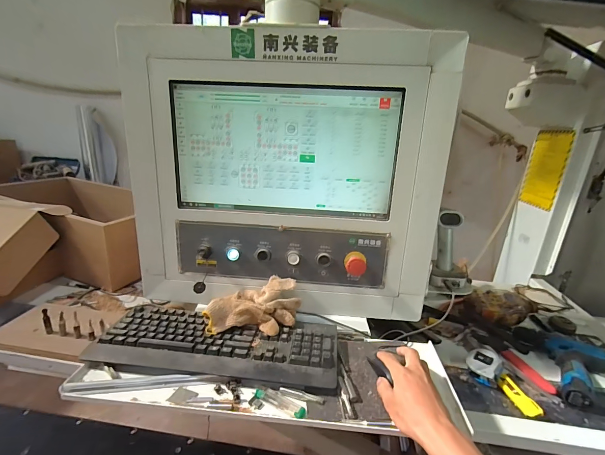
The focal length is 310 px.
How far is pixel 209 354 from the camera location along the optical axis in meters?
0.551

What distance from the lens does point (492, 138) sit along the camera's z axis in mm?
2246

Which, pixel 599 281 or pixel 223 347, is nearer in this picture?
pixel 223 347

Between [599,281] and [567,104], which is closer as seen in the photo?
[567,104]

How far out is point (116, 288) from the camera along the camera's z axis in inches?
35.42

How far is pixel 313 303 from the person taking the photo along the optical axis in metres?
0.675

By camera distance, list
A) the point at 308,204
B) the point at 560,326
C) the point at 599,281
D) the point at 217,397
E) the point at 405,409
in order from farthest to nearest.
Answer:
the point at 599,281, the point at 560,326, the point at 308,204, the point at 217,397, the point at 405,409

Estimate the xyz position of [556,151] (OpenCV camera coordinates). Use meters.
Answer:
(0.939, -0.280, 1.140)

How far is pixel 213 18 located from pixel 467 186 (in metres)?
2.305

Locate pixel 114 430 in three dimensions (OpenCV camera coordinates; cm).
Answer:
(-39.4, 42.6, 64.8)

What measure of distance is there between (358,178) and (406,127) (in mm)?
128

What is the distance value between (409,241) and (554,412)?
45.2 centimetres

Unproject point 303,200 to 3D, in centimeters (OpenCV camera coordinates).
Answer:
(0.3, -5.5, 63.4)

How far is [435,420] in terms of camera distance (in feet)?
1.355

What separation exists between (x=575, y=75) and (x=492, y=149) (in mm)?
1311

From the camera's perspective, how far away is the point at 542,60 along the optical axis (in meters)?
1.029

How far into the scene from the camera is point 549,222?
1160 mm

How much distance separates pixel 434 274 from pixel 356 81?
0.456 metres

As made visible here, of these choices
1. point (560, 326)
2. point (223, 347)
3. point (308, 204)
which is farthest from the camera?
point (560, 326)

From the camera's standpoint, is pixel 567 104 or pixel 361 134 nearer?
pixel 361 134

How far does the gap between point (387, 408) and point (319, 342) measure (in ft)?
0.525

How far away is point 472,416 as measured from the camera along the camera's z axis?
1.999 ft

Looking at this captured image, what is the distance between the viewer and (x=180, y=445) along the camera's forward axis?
635 mm
